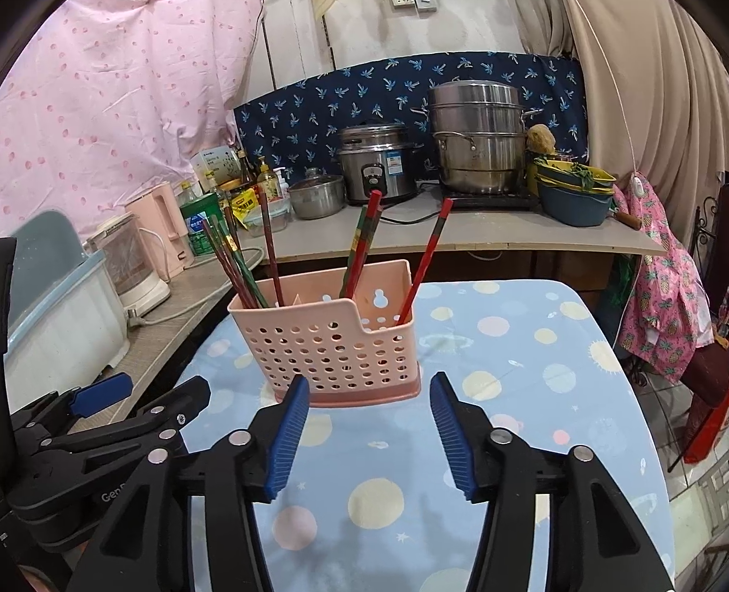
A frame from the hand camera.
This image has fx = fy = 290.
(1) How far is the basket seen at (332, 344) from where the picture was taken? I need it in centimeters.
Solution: Approximately 28.1 cm.
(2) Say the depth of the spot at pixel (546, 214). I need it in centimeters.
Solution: 68.2 cm or so.
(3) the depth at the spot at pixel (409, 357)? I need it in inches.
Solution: Around 11.7 in.
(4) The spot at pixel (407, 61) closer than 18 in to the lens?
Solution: no
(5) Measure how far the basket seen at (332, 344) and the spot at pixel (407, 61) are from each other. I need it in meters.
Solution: Looks like 1.071 m.
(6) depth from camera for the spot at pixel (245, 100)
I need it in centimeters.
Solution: Somewhere near 105.3 cm.
